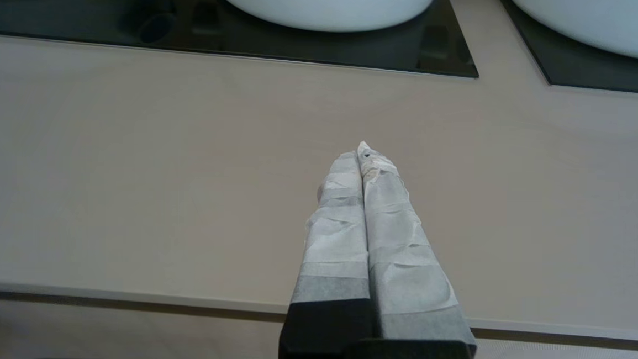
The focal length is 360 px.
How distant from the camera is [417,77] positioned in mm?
382

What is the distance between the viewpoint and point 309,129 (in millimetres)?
326

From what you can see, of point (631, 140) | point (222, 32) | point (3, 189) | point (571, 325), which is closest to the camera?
point (571, 325)

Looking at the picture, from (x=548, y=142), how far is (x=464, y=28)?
0.682 feet

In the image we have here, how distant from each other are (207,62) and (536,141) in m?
0.339

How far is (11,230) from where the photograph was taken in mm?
254

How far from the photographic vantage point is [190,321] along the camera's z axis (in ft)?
0.744

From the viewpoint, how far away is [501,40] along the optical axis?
43.8cm

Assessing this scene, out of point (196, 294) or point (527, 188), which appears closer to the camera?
point (196, 294)

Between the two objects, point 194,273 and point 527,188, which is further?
point 527,188

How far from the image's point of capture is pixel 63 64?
1.225 feet

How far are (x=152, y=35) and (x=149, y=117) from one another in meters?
0.143

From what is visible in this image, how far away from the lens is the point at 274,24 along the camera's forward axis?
437mm

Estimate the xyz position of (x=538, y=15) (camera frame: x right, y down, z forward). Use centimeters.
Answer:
(28.7, -21.4, 45.0)

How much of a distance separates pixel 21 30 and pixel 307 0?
322 millimetres

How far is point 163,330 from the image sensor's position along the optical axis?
231 mm

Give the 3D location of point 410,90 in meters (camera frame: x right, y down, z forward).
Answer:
(0.095, -0.093, 0.366)

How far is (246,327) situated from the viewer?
0.227 meters

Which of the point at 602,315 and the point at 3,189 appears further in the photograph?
the point at 3,189

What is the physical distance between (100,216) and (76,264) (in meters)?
0.038

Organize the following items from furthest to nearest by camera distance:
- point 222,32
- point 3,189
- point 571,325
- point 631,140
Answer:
1. point 222,32
2. point 631,140
3. point 3,189
4. point 571,325

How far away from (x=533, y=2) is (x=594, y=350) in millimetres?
425

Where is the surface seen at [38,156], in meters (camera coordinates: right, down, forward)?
(-0.228, -0.019, 0.297)
